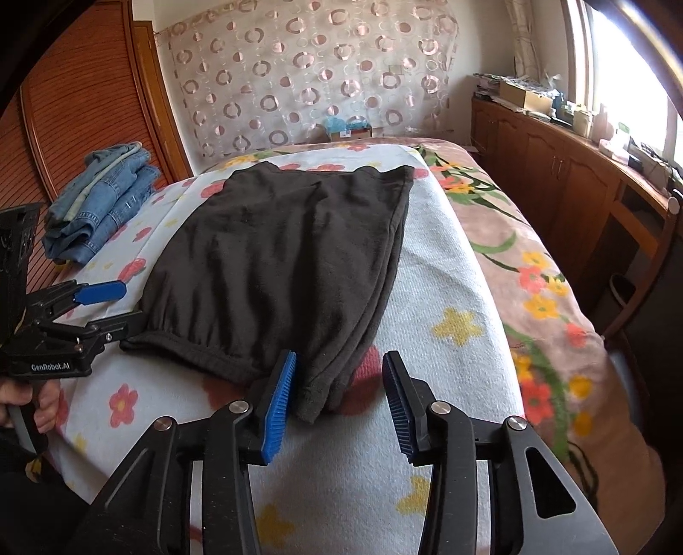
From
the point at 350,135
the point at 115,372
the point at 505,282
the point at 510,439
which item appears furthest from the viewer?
the point at 350,135

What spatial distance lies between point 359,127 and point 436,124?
635mm

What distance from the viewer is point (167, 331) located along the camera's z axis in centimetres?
17.4

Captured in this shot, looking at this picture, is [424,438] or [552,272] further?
[552,272]

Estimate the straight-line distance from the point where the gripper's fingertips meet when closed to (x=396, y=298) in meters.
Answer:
0.086

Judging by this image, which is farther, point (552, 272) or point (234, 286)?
point (552, 272)

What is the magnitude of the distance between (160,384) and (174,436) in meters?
0.125

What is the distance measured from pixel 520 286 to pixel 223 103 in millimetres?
2297

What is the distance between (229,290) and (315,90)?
206.7 cm

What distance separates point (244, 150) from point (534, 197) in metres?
2.174

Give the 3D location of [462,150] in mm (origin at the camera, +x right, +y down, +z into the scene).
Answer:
(665, -774, 1204)

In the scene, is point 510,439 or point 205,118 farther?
point 205,118

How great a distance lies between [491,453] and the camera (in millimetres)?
70

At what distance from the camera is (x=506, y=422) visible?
7.4 cm

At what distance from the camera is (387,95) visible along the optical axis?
1.598 m

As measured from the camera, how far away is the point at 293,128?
1.823 m

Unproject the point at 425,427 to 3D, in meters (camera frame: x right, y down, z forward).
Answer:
(0.029, 0.046, 0.079)

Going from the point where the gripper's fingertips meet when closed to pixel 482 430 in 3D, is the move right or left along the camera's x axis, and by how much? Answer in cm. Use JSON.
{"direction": "right", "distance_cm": 4.9}

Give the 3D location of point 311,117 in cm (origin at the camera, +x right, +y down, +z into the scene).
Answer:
(-21.8, -135.8, 176.3)

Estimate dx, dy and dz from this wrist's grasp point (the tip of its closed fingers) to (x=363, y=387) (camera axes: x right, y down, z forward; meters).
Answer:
(0.013, 0.021, 0.026)

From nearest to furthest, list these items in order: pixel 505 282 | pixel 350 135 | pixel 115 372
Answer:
1. pixel 115 372
2. pixel 505 282
3. pixel 350 135

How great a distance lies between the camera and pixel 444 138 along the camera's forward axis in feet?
5.892

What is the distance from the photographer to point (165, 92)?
4.503 ft

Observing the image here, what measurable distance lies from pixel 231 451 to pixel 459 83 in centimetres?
235.8

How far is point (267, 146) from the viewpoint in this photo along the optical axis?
6.322 feet

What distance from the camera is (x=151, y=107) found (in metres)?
0.859

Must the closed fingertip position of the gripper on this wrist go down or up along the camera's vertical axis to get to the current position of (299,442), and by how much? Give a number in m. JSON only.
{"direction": "down", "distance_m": 0.050}
